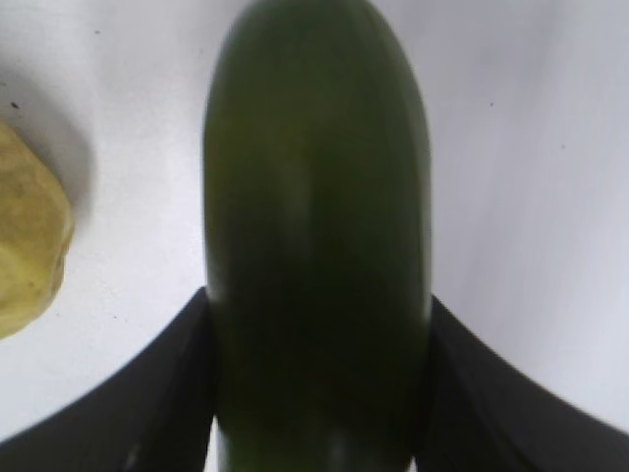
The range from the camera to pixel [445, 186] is 7.0in.
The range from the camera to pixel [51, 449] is 2.3in.
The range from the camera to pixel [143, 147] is 6.4in.
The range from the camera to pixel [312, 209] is 3.1in.
